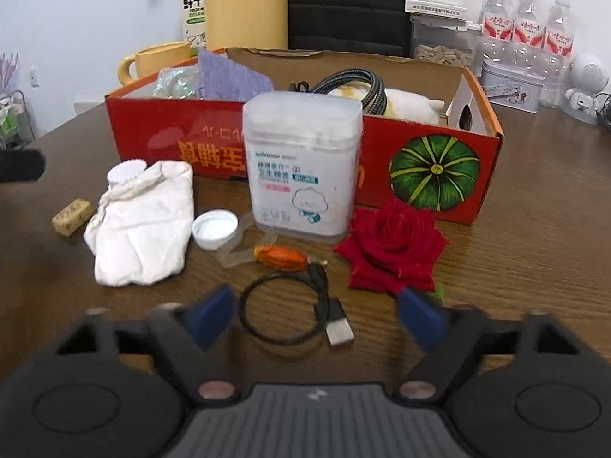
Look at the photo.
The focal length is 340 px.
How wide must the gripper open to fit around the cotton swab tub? Approx. 2.5 inches.
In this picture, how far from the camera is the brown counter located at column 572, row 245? Approx. 8.3 inches.
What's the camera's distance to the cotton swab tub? Approx. 7.2 inches.
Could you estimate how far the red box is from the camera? Approx. 8.3 inches.
